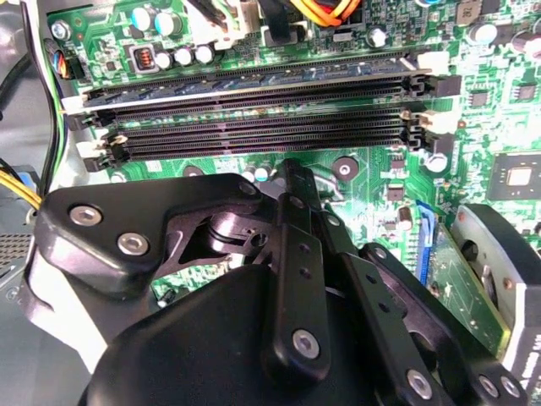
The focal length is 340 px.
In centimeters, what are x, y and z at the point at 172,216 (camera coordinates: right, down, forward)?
(-2.5, 0.4, 8.6)

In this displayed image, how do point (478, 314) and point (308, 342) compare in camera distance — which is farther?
point (478, 314)

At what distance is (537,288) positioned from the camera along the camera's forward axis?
9.0 cm

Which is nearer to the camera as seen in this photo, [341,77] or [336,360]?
[336,360]

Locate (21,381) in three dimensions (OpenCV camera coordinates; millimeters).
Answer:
(-104, 75, 138)

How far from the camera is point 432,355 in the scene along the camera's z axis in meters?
0.094

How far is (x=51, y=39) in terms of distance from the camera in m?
0.146

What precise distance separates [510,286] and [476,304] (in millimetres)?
15

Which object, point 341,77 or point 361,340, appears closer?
point 361,340

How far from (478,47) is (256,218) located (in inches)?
3.99

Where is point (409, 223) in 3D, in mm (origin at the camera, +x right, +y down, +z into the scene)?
(62, 10, 147)

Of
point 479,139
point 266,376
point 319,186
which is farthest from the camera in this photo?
point 319,186

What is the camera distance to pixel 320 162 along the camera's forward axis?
0.155m

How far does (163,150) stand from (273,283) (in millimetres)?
109

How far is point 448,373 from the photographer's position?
0.085 metres

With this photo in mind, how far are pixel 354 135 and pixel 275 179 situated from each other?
3.8 cm

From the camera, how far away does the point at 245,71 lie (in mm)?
135

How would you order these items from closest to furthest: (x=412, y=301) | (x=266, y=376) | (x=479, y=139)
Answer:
(x=266, y=376) < (x=412, y=301) < (x=479, y=139)

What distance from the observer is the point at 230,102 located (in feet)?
0.467

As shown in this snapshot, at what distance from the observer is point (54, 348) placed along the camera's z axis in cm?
15.4

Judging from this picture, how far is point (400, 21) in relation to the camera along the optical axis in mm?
120

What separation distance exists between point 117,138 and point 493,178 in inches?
6.75

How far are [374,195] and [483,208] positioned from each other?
0.151 feet
